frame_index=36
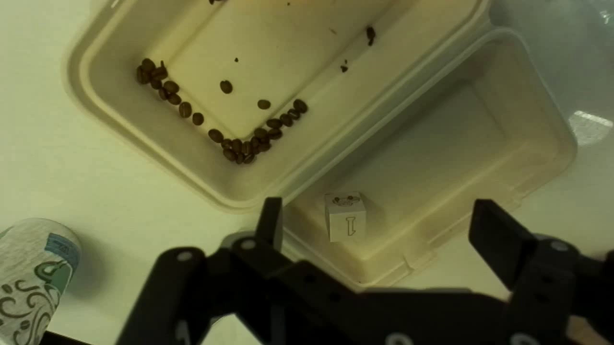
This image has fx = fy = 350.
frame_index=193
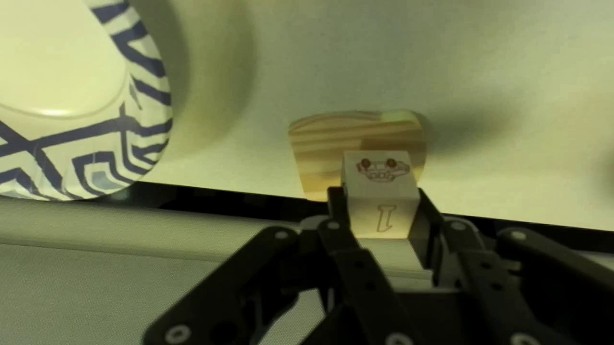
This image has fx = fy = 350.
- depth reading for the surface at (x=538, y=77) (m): 0.15
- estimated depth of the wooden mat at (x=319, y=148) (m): 0.18
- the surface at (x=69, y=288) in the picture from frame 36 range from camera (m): 0.33
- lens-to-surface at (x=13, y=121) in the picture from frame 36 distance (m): 0.26
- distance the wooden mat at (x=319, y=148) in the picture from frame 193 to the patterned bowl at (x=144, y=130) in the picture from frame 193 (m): 0.08
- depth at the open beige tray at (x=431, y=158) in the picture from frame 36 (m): 0.30
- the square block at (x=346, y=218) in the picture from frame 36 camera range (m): 0.28
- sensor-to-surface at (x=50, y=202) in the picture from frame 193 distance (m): 0.27
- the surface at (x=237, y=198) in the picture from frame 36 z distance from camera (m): 0.27
